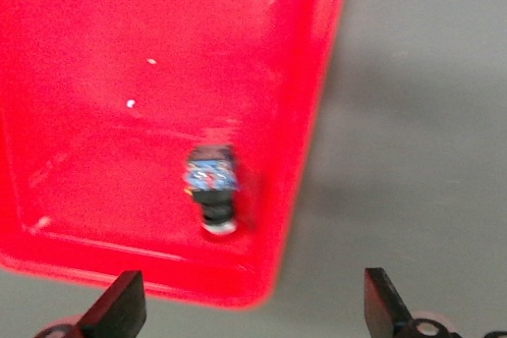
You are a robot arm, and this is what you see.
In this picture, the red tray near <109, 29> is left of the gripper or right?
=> left
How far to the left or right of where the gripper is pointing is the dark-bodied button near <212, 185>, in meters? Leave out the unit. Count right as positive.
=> -0.040
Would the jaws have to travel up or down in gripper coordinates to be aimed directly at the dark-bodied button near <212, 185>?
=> up
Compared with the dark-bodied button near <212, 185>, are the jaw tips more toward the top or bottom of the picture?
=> bottom
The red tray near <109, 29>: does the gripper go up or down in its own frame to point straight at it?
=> up
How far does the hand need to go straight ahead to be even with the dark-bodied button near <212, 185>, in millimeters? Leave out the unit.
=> 124
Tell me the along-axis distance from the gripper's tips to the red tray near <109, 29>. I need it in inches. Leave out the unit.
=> 4.5
